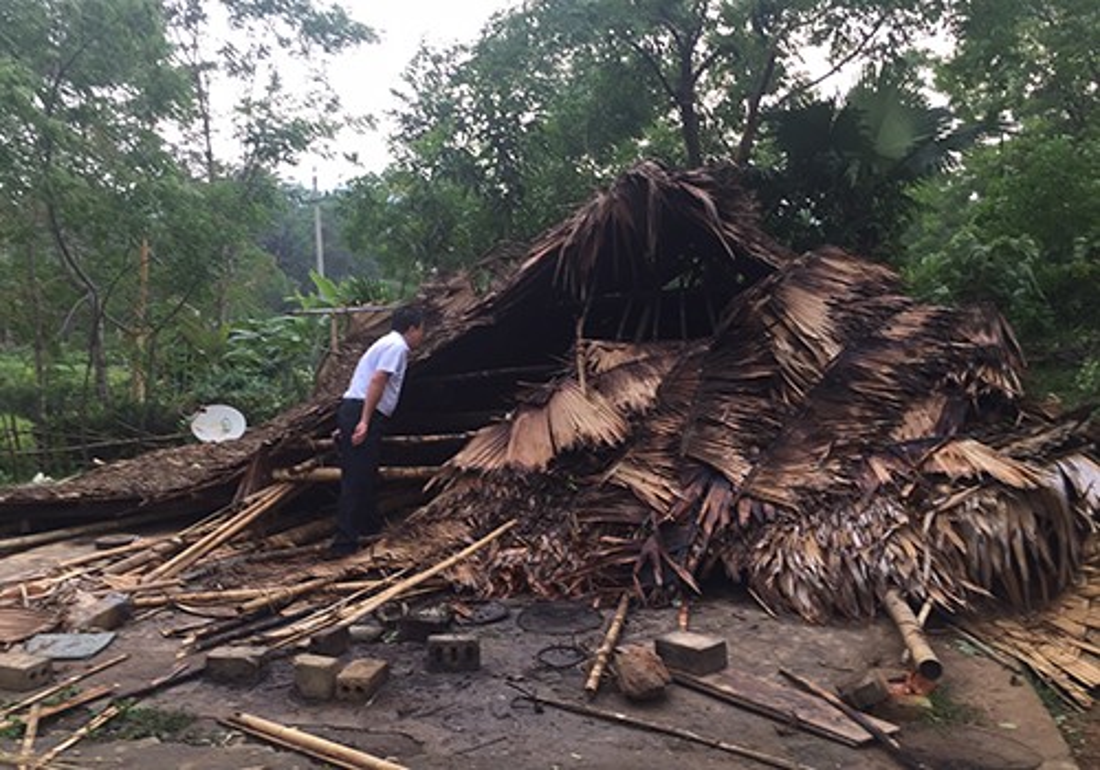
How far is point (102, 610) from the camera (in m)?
4.285
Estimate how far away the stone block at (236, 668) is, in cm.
349.4
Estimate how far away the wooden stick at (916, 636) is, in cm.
342.9
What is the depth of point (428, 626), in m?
3.898
